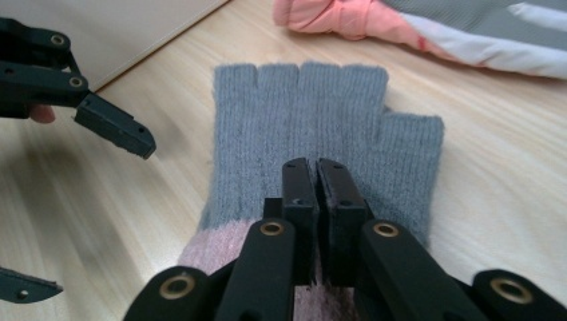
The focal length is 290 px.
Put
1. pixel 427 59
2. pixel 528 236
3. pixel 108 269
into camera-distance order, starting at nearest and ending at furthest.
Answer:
pixel 528 236 → pixel 108 269 → pixel 427 59

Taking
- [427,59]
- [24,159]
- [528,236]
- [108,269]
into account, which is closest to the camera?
[528,236]

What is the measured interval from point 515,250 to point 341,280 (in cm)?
9.8

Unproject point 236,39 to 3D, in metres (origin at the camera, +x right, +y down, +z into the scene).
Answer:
(-0.037, -0.096, 0.230)

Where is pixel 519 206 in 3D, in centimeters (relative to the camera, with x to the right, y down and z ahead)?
(10.9, 2.1, 13.3)

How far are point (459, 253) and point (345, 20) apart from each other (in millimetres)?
147

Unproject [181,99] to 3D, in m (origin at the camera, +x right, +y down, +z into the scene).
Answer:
(-0.073, -0.043, 0.208)

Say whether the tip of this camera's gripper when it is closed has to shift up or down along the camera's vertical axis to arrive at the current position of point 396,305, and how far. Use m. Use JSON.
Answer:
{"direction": "down", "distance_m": 0.019}

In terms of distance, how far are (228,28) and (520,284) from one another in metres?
0.243

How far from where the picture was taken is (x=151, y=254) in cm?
15.5

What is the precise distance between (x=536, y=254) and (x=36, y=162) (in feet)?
0.979

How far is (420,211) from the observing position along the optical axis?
0.101 m

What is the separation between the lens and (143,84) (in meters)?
0.225

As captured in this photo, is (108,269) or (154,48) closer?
(108,269)

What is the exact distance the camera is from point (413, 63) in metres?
0.184

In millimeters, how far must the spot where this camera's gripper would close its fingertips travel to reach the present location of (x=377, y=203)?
28

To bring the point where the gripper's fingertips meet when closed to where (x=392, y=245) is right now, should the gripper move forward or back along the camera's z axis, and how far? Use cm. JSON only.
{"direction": "back", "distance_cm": 5.0}

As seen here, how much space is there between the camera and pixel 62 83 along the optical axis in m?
0.135

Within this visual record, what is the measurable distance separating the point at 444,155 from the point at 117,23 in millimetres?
240

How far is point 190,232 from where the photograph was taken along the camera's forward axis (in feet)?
0.515

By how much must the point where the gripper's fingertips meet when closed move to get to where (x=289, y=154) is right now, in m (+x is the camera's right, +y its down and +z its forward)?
(-0.006, -0.009, 0.014)

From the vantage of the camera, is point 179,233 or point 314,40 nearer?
point 179,233

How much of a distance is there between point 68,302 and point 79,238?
3.4cm

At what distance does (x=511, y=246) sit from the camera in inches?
4.95

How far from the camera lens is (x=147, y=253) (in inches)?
6.12

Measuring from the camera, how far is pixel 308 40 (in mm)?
212

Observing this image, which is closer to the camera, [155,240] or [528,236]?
[528,236]
